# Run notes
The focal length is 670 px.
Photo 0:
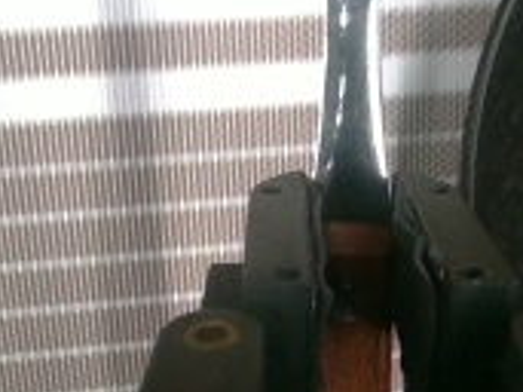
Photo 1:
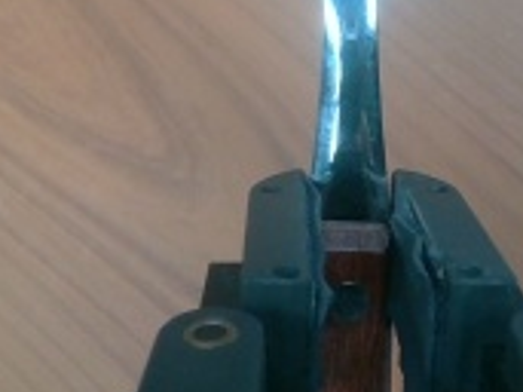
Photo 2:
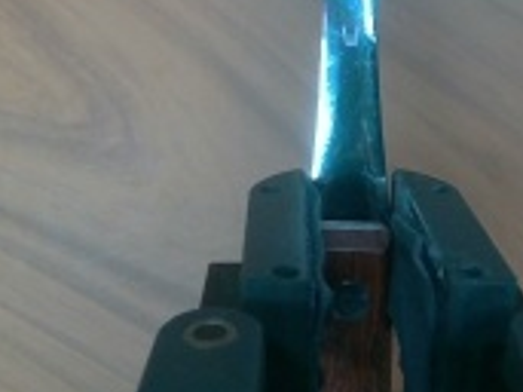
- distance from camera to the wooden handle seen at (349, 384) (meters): 0.093
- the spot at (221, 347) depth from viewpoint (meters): 0.069
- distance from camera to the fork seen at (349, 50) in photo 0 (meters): 0.092
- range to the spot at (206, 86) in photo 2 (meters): 0.140
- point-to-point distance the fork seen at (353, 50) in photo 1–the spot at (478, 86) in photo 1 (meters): 0.101
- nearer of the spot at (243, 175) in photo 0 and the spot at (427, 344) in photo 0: spot at (427, 344) in photo 0
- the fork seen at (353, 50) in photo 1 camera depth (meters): 0.095
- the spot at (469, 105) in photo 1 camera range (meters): 0.184
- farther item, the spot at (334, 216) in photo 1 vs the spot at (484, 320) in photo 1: spot at (334, 216) in photo 1
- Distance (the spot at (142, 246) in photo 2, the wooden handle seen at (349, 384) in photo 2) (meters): 0.067
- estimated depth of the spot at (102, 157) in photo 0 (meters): 0.176
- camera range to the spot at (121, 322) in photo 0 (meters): 0.187
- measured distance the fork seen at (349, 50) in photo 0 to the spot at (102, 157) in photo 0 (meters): 0.100
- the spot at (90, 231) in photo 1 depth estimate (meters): 0.200
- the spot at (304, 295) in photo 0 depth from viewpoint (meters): 0.075
